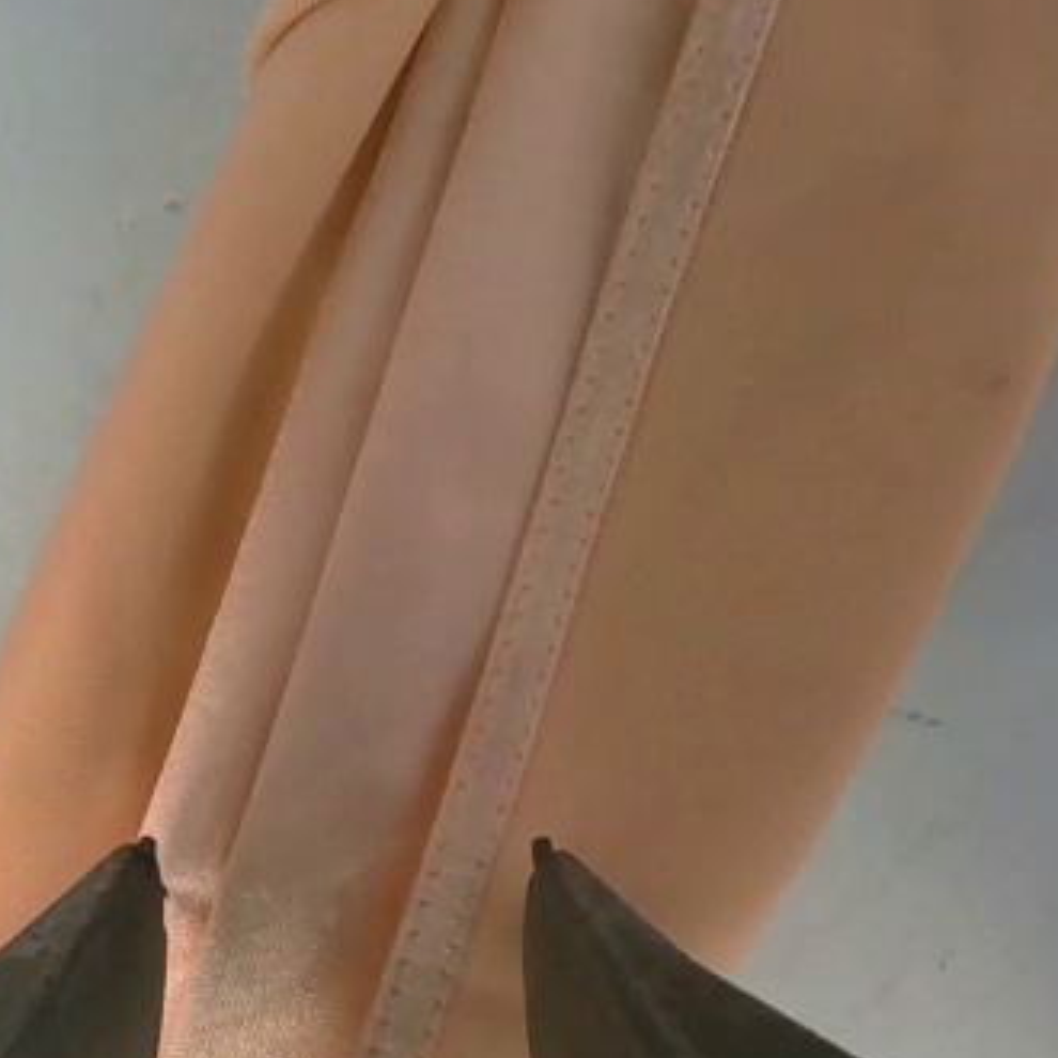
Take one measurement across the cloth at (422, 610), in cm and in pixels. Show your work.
Physical size ≈ 9.6 cm
Endpoints: (85, 461), (838, 795)
Size in the image = √((838 − 85)² + (795 − 461)²) = 824 px
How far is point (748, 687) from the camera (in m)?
0.158
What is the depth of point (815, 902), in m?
0.189
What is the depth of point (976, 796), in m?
0.185
